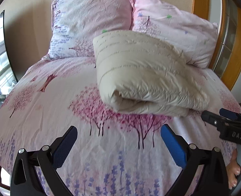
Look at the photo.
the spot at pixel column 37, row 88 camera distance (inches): 9
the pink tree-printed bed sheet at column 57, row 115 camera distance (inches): 7
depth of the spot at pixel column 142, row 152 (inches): 6
